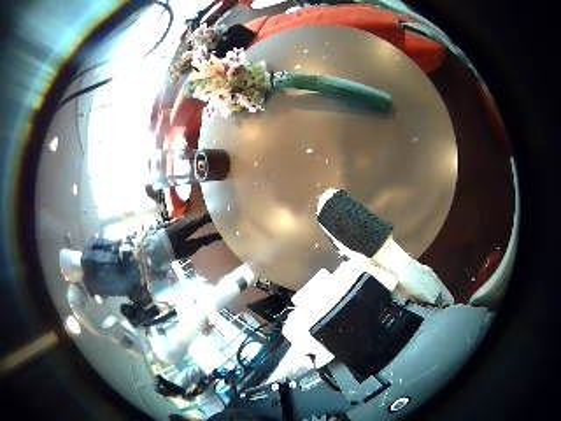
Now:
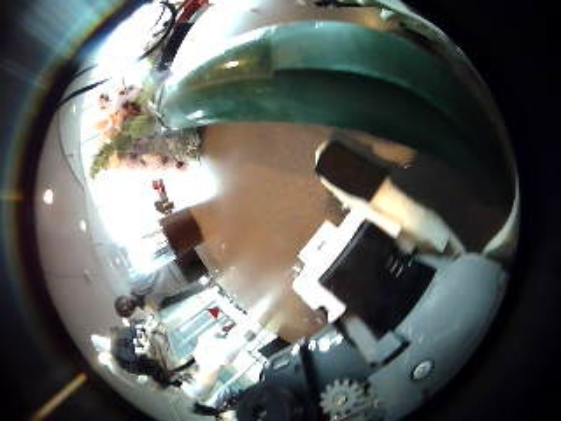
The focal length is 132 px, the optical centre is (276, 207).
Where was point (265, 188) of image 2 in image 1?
[300, 116]
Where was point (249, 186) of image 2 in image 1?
[292, 117]
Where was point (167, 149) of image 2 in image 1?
[252, 96]
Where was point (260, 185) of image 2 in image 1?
[298, 115]
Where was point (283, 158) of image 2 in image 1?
[309, 106]
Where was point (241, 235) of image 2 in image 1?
[277, 145]
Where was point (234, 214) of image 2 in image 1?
[277, 133]
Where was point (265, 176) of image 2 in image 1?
[301, 112]
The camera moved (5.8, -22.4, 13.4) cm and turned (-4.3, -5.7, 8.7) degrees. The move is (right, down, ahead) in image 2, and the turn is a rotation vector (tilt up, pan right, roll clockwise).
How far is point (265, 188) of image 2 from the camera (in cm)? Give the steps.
Same point in image 1: (300, 116)
Lens distortion: too large to triangulate
Estimated depth ≈ 11.5 cm
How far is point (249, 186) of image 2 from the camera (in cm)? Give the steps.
Same point in image 1: (292, 117)
Lens distortion: too large to triangulate
Estimated depth ≈ 12.6 cm
